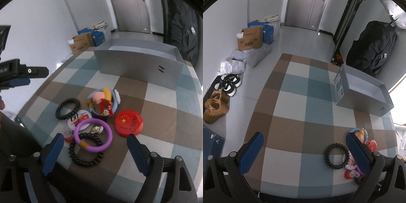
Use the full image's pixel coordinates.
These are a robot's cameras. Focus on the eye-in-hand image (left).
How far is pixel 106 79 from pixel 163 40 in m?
0.990

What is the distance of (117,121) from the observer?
0.442ft

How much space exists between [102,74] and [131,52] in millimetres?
93

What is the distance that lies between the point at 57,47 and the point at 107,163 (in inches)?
48.35

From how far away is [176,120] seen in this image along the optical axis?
4.64 inches

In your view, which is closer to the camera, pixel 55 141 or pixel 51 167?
pixel 51 167

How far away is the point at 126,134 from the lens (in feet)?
0.398

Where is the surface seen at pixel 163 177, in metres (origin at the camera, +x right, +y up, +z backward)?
(0.082, -0.093, -0.073)

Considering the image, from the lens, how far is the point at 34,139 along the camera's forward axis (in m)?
0.147

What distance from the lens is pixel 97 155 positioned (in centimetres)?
10.9

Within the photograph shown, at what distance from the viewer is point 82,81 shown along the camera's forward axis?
22.4 cm

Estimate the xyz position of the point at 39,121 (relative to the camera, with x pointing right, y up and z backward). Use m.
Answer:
(-0.134, -0.041, -0.172)

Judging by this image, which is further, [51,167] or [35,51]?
[35,51]

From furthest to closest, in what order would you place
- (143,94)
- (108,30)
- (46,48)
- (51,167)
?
(108,30) → (46,48) → (143,94) → (51,167)

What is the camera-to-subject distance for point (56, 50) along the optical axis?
947 mm

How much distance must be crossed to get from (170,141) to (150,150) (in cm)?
3.5

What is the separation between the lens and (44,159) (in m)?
0.053
